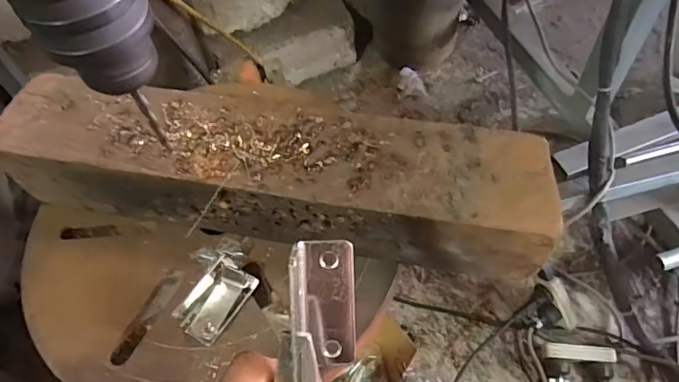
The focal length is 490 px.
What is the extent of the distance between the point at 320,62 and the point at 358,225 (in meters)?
0.919

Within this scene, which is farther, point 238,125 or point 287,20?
point 287,20

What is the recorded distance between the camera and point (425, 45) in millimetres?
1154

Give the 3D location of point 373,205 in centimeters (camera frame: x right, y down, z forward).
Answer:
(2.2, 0.9, 32.5)

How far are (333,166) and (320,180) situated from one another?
0.049 ft

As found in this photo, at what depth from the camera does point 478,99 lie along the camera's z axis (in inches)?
45.77

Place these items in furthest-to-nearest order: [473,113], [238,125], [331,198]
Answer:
1. [473,113]
2. [238,125]
3. [331,198]

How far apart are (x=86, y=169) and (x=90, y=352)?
0.135 metres

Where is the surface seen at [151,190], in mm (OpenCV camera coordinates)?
(-139, -1, 368)

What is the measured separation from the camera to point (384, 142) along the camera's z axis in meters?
0.354

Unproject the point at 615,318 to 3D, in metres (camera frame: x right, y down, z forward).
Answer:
(0.494, 0.227, 0.868)

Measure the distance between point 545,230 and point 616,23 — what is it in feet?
1.741

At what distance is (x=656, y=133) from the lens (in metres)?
0.808

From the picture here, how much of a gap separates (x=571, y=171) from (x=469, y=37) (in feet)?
1.962

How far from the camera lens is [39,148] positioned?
36.5cm

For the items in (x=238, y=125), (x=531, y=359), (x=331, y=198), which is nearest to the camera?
(x=331, y=198)

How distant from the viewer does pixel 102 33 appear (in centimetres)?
23.3

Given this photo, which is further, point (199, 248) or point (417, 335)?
point (417, 335)

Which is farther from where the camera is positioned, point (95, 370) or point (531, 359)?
point (531, 359)

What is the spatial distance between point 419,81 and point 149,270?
3.037 ft

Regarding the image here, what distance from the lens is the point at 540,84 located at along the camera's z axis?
1.032 meters

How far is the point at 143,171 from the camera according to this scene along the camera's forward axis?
0.352 metres

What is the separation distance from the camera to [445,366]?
85.6 cm
